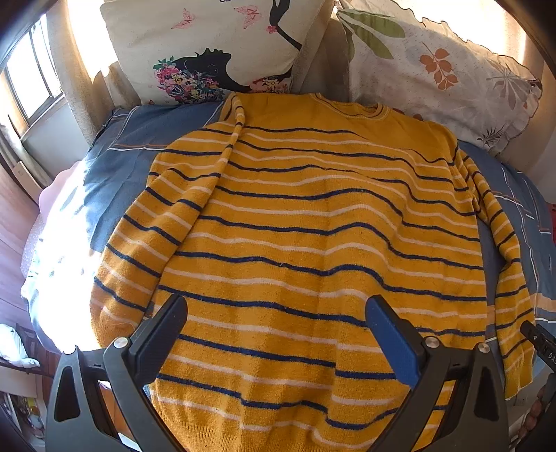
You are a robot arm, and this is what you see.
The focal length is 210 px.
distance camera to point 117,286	15.8 cm.
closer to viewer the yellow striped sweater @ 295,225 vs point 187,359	Point 187,359.
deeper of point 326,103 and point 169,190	Point 326,103.
